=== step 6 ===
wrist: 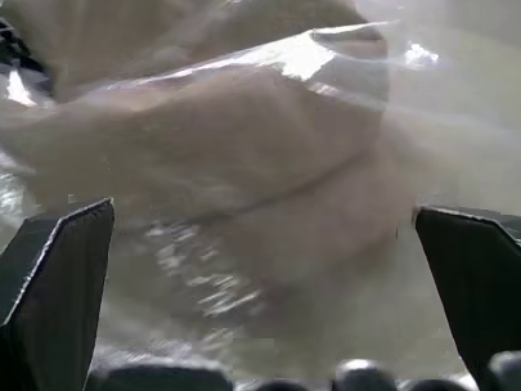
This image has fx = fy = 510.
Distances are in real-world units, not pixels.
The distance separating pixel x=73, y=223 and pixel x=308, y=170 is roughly 14 centimeters.
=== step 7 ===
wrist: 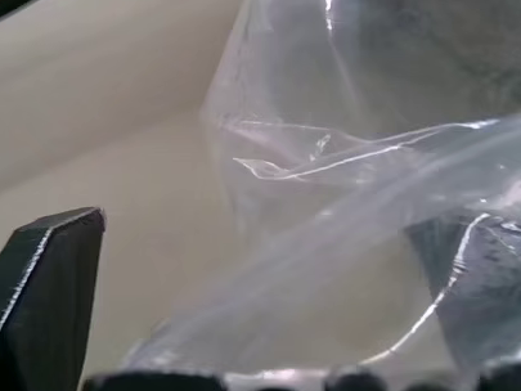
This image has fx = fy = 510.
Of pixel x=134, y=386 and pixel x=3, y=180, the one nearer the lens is pixel x=134, y=386.
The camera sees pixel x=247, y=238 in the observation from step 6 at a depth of 19 centimeters.
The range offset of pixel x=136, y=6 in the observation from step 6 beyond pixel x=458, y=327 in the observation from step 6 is 17 centimeters.
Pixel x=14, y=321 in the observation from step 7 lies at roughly 6 centimeters from the camera.
